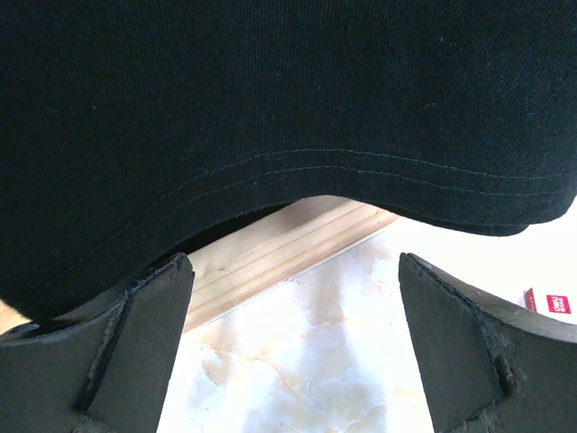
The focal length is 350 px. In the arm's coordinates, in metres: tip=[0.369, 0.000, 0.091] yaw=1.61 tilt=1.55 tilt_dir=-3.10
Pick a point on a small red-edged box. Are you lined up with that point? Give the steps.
Small red-edged box: at (555, 306)
Going straight down, the gripper lands at: (312, 331)
Gap right in the image ≈ 0.133 m
Gap up in the image ≈ 0.003 m
Image right, in the arm's axes = (cos(yaw), sin(yaw)) = (cos(1.61), sin(1.61)) = (-0.039, 0.999)
Image up, in the arm's axes = (-sin(yaw), cos(yaw)) = (-0.999, -0.039)
Move = gap right × image right + gap up × image up = 0.133 × (-0.039, 0.999) + 0.003 × (-0.999, -0.039) = (-0.008, 0.133) m
Goal = tip + move = (0.369, 0.000) + (-0.008, 0.133) = (0.361, 0.133) m
Length of the move = √((-0.008)² + 0.133²) = 0.133 m
Lined up (within 0.02 m)? 0.133 ≥ 0.02, so no
